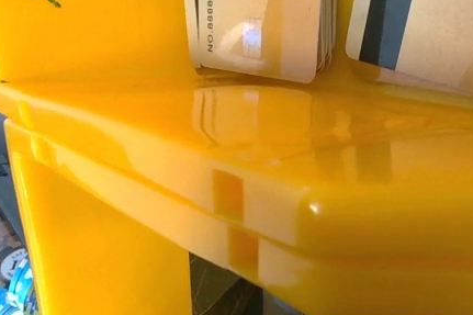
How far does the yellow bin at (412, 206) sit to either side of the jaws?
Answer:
1.5 centimetres to the right
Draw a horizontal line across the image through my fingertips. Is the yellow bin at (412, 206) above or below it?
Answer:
above
